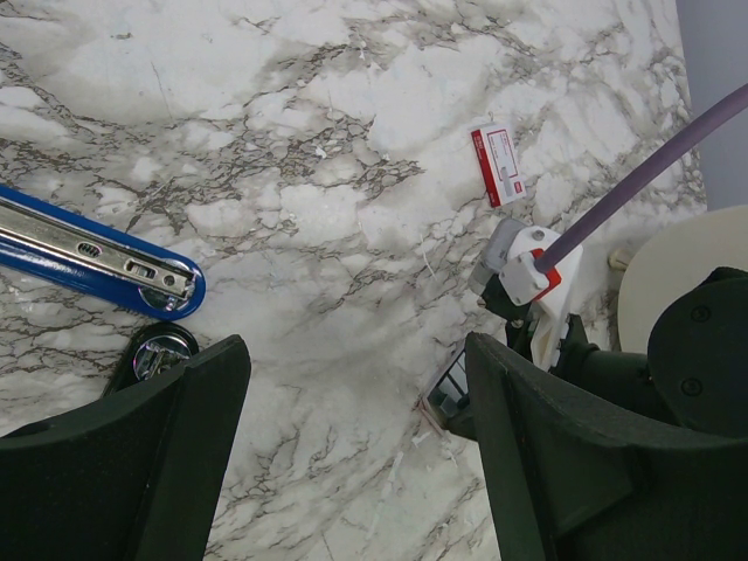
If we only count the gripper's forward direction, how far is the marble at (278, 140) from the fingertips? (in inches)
7.1
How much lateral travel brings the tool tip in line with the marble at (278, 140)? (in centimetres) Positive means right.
-5.5
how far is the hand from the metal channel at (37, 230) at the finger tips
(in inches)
6.2
